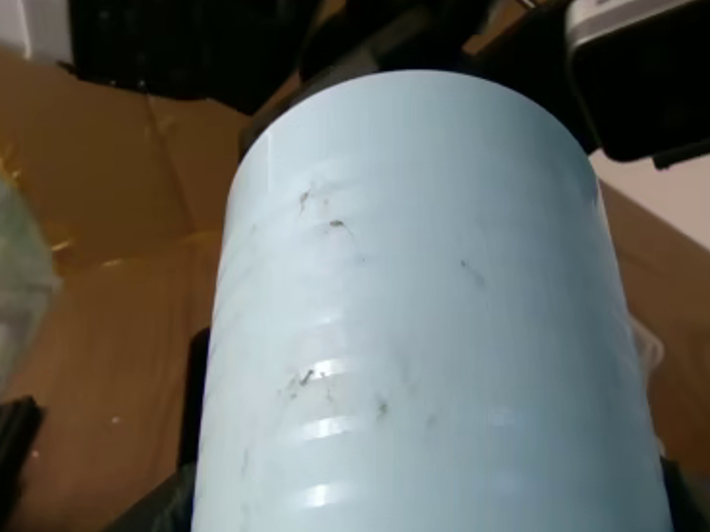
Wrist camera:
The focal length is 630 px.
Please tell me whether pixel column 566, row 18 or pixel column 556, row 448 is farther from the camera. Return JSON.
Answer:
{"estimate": "pixel column 566, row 18"}
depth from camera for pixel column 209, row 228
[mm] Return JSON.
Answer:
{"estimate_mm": 1021}
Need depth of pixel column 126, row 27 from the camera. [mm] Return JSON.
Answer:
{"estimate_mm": 214}
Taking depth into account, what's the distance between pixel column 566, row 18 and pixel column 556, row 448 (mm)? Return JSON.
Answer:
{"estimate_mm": 130}
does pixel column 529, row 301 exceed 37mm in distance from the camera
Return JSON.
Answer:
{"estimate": true}
